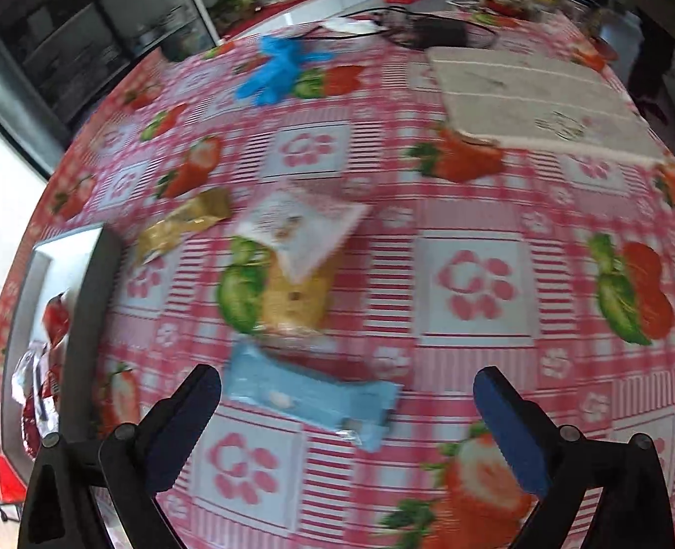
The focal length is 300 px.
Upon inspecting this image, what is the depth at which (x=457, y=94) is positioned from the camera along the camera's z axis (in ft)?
0.75

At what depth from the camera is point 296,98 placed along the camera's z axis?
0.944 feet

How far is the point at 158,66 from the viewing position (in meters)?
0.45

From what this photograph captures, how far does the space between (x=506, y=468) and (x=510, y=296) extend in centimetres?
9.8

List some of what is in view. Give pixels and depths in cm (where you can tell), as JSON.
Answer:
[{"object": "tray", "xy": [65, 248]}, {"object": "light blue packet", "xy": [312, 397], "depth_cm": 14.3}]

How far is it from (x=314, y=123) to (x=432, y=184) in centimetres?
13.0

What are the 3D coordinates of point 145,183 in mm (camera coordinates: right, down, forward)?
(-219, -104, 286)

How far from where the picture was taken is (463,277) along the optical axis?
167 mm

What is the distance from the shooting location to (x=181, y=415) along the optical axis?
75 millimetres

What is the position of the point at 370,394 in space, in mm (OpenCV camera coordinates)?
(16, 58, 140)

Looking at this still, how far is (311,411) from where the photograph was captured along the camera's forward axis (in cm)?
14.1

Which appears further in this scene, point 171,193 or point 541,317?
point 171,193

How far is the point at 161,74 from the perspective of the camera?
17.77 inches

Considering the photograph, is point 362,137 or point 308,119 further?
point 308,119

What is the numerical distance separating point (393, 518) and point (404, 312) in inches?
4.57

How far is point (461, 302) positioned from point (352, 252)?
0.07m

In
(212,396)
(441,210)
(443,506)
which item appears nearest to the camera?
(212,396)

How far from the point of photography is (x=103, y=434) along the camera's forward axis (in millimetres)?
168
